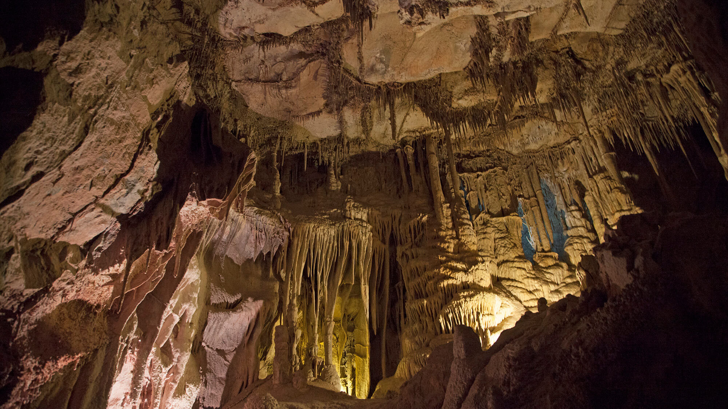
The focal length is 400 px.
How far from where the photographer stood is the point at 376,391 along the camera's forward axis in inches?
333

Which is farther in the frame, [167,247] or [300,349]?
[300,349]

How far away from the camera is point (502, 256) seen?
32.5 ft

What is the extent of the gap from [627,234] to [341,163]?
7.95m

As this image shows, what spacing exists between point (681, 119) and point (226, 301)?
10.4 metres

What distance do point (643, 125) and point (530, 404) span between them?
885cm

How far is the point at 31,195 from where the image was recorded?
10.5 feet

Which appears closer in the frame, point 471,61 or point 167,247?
point 167,247

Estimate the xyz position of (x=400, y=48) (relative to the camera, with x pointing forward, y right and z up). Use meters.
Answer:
(7.22, 0.66, 2.80)

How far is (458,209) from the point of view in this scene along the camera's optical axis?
9.40 m

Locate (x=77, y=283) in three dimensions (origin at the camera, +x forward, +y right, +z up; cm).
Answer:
(377, -269, -74)

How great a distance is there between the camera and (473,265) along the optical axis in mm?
8461

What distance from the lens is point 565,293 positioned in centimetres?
884

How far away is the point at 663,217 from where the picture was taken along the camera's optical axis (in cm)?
300

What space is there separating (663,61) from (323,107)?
675 cm

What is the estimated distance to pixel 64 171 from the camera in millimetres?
3438

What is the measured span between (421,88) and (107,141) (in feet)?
20.1

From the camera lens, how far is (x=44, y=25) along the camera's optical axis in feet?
10.6

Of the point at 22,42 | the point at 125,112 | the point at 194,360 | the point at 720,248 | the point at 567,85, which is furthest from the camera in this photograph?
the point at 567,85

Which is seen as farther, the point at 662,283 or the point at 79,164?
the point at 79,164

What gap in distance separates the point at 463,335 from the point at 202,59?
6.35 metres

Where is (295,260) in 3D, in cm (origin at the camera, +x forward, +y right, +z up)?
(867, -148, -122)

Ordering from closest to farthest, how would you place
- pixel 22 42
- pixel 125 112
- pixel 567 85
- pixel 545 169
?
pixel 22 42 < pixel 125 112 < pixel 567 85 < pixel 545 169
